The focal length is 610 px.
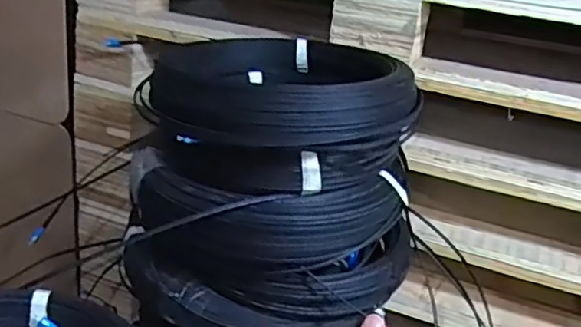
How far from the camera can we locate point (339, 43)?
0.908 m

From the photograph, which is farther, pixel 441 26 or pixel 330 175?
pixel 441 26

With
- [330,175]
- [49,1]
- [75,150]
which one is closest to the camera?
[330,175]

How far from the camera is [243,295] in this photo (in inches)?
26.16

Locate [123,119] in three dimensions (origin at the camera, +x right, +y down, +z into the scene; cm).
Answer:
(-30.6, -8.1, 112.7)

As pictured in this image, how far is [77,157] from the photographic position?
117.5 cm

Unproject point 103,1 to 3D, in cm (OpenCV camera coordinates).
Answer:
(-33.0, -28.6, 108.5)

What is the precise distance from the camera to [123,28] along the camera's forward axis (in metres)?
1.077

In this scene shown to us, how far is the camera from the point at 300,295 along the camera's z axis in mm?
659

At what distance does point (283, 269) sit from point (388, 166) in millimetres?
183

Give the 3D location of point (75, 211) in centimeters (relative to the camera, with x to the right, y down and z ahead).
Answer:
(-42.1, 9.4, 120.2)

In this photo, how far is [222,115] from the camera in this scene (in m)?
0.648

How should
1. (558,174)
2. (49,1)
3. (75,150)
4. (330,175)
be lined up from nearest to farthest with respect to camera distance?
1. (330,175)
2. (558,174)
3. (75,150)
4. (49,1)

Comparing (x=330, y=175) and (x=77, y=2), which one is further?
(x=77, y=2)

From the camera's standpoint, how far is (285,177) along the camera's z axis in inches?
25.30

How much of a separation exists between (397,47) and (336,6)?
108 mm

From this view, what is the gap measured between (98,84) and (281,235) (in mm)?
623

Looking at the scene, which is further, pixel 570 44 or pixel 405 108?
pixel 570 44

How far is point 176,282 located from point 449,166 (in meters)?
0.423

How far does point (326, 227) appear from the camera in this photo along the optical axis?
2.160 ft

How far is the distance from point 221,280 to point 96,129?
23.01 inches

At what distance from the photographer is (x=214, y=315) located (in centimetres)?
67.0

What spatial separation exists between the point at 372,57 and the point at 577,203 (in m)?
0.350
